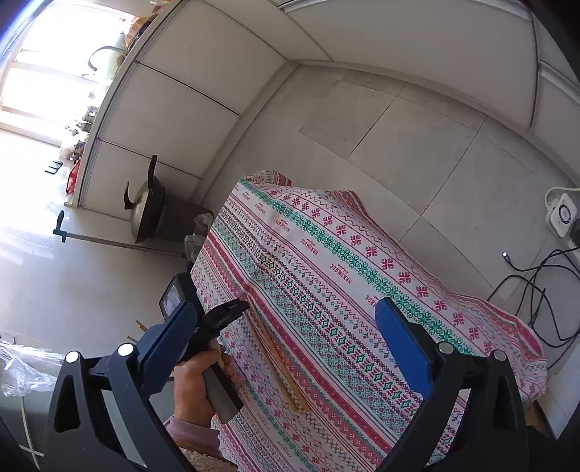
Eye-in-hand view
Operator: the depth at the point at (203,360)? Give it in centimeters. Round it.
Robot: 24 cm
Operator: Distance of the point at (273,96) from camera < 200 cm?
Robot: Yes
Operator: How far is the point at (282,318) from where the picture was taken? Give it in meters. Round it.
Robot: 0.35 m
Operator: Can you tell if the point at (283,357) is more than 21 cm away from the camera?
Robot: Yes
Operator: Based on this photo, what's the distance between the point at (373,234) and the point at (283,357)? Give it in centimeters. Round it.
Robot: 24 cm
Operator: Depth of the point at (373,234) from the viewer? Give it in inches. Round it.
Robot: 11 in
